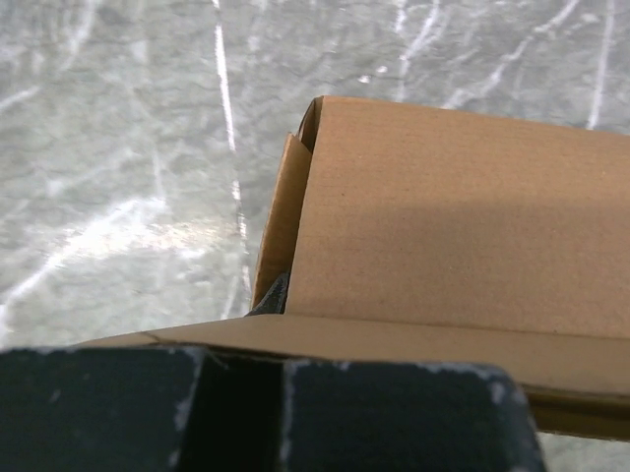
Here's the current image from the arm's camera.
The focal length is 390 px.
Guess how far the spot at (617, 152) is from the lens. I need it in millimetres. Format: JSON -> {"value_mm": 137}
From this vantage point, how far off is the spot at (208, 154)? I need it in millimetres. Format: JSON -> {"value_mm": 183}
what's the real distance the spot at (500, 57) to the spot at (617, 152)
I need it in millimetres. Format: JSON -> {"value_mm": 91}
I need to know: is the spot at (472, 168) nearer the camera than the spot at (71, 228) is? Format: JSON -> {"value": true}
